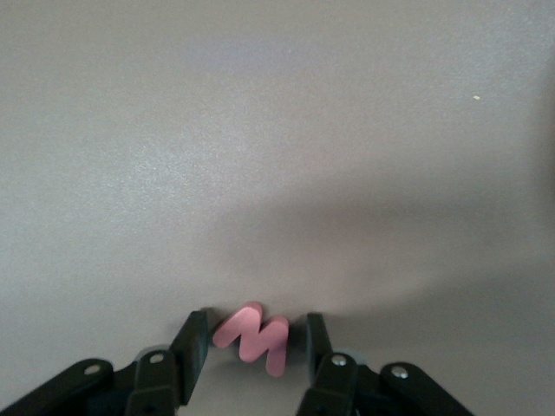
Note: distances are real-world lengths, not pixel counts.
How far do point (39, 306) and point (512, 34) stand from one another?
0.829 ft

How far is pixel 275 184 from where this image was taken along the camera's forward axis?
0.503 feet

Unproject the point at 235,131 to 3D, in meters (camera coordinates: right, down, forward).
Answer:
(-0.020, -0.036, 0.153)

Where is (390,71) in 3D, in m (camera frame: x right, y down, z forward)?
(0.049, -0.061, 0.147)

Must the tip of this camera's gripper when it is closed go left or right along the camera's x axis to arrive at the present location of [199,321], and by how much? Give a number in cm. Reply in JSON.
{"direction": "left", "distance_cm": 2.4}

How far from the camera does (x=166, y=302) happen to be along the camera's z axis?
0.160 m

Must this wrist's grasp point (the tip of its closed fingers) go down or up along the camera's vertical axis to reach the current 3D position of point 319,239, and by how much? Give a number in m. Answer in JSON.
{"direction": "up", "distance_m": 0.046}

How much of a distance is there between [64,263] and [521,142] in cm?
21.9

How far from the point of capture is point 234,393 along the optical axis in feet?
0.524

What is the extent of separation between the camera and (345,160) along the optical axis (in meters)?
0.150

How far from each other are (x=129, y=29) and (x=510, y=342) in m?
0.226

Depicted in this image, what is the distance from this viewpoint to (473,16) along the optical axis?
0.470ft

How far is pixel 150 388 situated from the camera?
98 mm

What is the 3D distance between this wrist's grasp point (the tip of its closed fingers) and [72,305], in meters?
0.092

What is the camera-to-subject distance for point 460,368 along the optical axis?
15.1 centimetres

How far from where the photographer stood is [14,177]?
0.163m

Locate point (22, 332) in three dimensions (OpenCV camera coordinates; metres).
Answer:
(-0.129, 0.062, 0.167)

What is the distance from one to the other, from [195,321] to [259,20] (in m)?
0.137

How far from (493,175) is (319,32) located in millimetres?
99

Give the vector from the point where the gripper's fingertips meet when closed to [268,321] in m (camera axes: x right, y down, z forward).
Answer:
(0.006, -0.008, -0.011)

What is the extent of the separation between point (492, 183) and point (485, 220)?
0.055 feet

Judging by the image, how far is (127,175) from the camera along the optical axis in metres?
0.158
